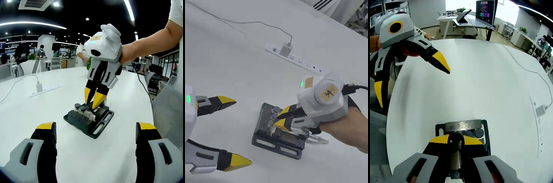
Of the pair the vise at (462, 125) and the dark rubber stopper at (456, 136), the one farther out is the vise.
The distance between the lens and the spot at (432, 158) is 4.3 cm.
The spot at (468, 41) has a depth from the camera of 43.6 cm.
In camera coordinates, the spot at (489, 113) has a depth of 22.1 cm.
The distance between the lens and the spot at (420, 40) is 13.1 cm.
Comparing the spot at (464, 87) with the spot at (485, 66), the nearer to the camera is the spot at (464, 87).
